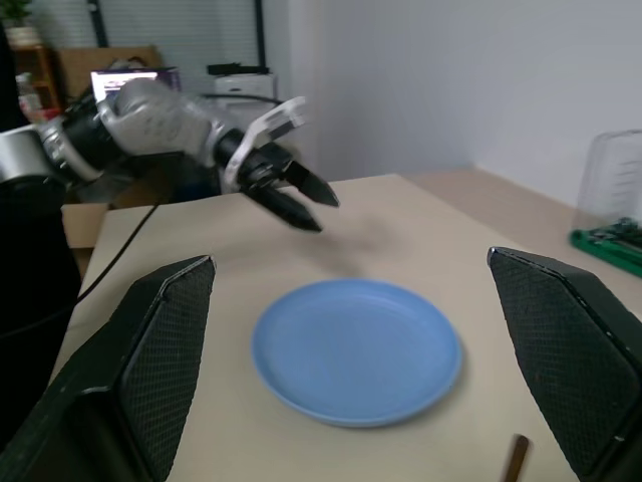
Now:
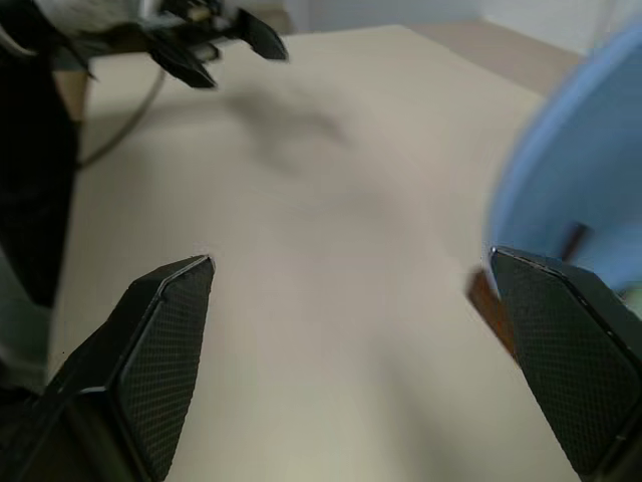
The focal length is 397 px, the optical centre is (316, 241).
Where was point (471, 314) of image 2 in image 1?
out of view
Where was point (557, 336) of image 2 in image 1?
on the gripper
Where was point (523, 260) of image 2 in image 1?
on the gripper
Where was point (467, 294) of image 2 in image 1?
out of view
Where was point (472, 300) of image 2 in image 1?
out of view
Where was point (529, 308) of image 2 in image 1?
on the gripper
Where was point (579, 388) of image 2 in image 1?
on the gripper
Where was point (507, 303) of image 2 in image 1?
on the gripper
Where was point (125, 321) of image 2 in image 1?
on the gripper
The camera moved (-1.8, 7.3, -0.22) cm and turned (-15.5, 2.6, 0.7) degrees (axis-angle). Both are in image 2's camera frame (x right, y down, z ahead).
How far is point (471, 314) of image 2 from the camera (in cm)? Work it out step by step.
Same point in image 1: out of view, so can't triangulate
Depth: about 26.2 cm
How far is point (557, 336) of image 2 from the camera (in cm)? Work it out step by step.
Same point in image 1: it moves with the camera, so can't triangulate
Depth: about 7.4 cm
